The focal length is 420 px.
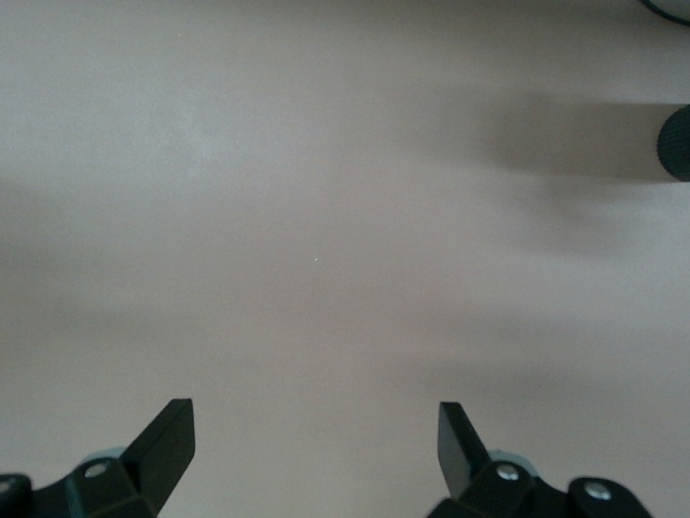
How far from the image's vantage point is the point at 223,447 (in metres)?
0.586

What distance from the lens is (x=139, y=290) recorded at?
1.839ft

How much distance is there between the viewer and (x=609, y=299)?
0.542 metres

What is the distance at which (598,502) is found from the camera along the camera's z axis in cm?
9.2

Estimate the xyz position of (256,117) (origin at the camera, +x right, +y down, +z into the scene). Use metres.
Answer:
(-0.116, -0.182, 0.527)

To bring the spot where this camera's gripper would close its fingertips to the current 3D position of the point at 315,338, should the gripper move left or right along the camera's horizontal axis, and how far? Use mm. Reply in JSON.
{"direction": "left", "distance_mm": 33}

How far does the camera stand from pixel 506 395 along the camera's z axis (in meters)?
0.563

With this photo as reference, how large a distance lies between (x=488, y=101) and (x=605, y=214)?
0.207 meters

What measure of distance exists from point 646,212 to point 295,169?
17.72 inches

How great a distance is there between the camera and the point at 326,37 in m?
0.512

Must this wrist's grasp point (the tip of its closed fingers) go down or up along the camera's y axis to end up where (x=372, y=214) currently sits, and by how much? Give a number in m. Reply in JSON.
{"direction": "up", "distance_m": 0.119}

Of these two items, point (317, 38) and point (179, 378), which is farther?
point (179, 378)

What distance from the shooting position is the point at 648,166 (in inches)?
20.46

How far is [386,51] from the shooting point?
51.1 centimetres

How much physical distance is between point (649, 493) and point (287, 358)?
1.756 ft

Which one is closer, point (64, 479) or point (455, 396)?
point (64, 479)

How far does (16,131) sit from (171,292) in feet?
0.945

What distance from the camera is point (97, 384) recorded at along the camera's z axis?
580 millimetres

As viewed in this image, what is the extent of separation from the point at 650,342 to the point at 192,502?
674 millimetres

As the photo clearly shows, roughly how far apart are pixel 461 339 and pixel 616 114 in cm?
34.1

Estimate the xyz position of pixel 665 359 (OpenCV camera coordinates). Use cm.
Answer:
(42.4, 13.2, 55.0)

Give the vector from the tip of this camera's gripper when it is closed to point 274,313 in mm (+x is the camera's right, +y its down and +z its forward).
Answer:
(-87, 11, 395)

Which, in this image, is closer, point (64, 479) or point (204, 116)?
point (64, 479)

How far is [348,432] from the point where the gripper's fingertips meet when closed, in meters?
0.450

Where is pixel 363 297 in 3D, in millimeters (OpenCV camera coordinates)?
(21, 48, 552)
